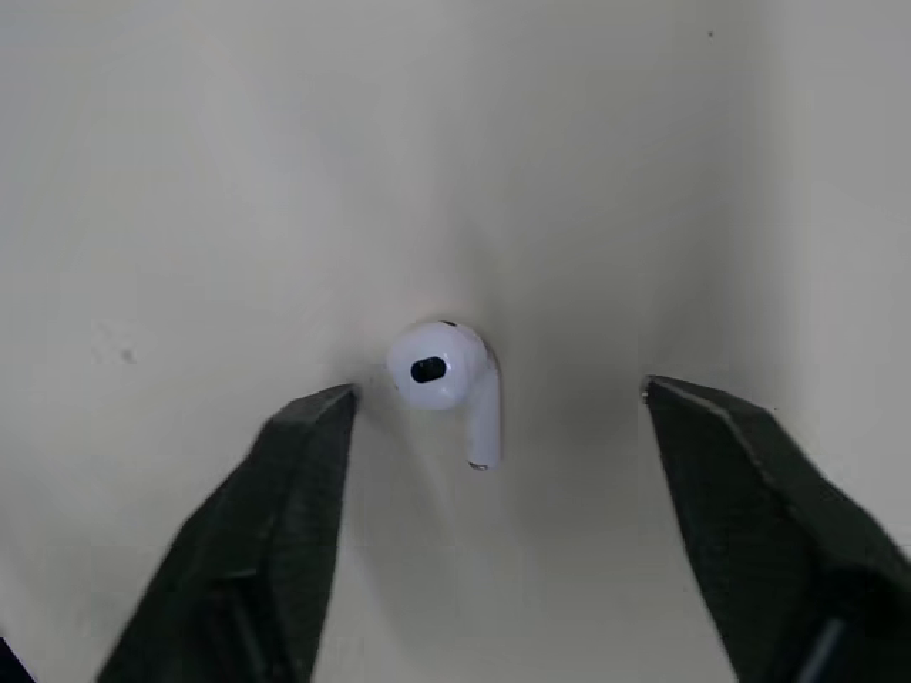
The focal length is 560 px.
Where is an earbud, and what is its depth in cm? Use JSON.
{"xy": [441, 366], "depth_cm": 9.6}
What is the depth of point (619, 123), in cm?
9.1
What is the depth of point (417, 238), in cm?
9.6
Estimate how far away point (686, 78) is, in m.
0.087
